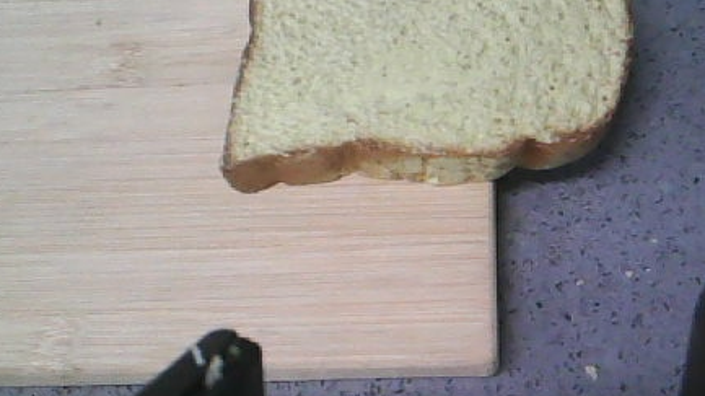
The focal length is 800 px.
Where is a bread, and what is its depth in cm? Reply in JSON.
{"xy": [437, 49], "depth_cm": 28.7}
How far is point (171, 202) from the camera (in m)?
0.29
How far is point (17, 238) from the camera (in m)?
0.28
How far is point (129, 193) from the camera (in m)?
0.29
